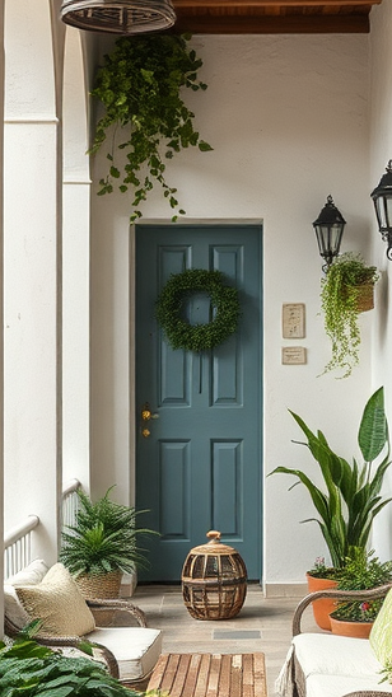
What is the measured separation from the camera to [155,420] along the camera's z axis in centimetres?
737

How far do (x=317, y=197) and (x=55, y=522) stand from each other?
9.47 ft

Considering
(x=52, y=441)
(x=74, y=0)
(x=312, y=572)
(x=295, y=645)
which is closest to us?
(x=74, y=0)

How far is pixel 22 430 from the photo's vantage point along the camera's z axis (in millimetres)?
5315

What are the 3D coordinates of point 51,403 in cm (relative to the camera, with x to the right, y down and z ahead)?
(-64, 25, 530)

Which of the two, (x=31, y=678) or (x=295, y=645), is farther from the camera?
(x=295, y=645)

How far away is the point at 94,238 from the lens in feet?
23.6

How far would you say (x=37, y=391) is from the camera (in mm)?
5292

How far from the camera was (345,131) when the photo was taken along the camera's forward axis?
725cm

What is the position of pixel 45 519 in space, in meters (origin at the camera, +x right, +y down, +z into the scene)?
(-0.68, 0.77, 5.33)

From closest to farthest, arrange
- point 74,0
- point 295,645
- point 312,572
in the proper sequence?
point 74,0, point 295,645, point 312,572

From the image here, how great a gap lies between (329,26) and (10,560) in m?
3.98

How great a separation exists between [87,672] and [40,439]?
7.32 feet

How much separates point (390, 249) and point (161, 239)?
1.95 meters

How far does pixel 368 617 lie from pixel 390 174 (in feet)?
6.67

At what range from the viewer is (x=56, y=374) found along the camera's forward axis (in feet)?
17.6

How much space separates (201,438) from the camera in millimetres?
7391

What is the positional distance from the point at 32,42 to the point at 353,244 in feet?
8.92

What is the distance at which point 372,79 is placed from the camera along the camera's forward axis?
7.06 metres

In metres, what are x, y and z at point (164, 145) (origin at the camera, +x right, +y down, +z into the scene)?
(-0.19, -1.24, 7.25)

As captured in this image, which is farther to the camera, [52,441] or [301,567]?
[301,567]

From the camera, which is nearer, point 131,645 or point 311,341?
point 131,645

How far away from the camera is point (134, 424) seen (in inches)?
288
